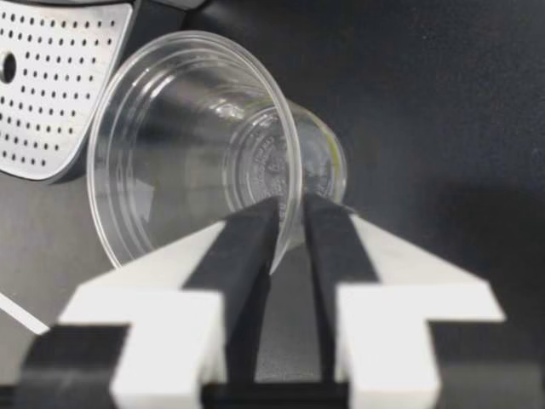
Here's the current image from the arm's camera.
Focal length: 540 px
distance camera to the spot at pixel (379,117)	21.6 centimetres
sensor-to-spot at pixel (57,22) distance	27.2 centimetres
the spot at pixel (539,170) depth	18.5 centimetres
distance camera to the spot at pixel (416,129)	20.8 centimetres
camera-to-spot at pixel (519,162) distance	18.9 centimetres
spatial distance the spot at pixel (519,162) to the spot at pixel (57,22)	22.4 centimetres
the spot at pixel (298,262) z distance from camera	23.8 centimetres
